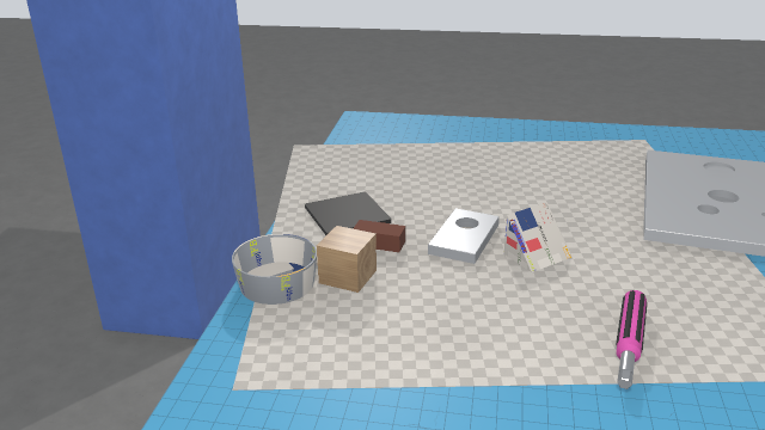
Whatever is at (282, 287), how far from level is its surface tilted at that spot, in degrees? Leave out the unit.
82

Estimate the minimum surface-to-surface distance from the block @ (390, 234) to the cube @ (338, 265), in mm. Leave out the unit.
29

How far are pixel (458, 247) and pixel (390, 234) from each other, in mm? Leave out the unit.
59

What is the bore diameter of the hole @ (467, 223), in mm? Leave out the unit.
21

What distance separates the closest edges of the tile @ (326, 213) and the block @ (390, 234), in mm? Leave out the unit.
9

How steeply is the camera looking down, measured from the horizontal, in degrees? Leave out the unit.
28

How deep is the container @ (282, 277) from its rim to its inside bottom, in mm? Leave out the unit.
25

